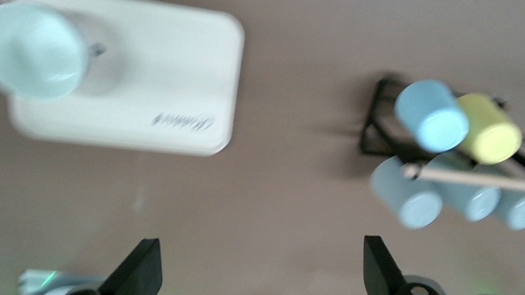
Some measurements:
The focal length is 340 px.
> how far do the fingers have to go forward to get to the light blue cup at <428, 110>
25.6 cm
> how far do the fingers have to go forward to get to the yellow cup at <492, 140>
25.8 cm
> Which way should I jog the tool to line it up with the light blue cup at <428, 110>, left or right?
right
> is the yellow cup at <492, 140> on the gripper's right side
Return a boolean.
true
